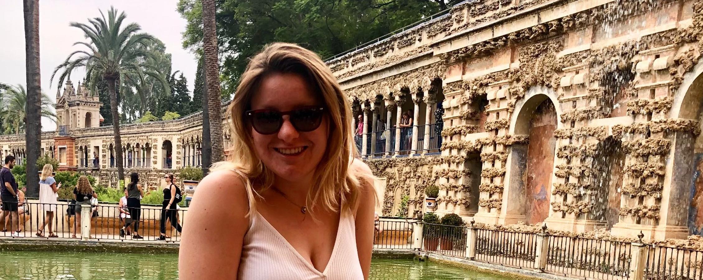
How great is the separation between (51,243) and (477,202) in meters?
12.0

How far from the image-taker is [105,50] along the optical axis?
37625mm

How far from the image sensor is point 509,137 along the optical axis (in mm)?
16188

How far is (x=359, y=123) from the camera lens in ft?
89.7

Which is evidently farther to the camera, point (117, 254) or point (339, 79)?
point (339, 79)

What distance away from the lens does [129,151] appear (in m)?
58.9

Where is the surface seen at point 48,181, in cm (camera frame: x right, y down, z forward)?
(-742, 102, 1439)

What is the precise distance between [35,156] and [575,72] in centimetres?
1786

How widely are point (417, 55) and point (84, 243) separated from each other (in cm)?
1308

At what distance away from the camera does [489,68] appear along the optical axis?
17.2m

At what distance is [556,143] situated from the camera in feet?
48.8

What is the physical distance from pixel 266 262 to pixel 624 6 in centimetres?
1307

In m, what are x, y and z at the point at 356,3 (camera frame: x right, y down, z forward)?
(0.31, -8.17, 35.28)

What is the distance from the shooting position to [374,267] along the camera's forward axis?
13.2 m

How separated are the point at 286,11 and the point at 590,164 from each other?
2721 cm

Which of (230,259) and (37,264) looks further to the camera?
(37,264)

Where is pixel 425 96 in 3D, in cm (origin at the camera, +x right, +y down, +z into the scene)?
(273, -160, 2170)

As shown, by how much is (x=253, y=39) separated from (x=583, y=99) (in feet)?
95.4

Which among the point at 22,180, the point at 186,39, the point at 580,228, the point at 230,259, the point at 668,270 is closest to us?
the point at 230,259

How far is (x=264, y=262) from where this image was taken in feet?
5.61

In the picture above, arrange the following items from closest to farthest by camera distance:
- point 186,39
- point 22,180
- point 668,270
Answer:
point 668,270 → point 22,180 → point 186,39

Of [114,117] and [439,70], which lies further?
[114,117]

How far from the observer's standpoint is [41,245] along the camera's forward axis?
13672 mm
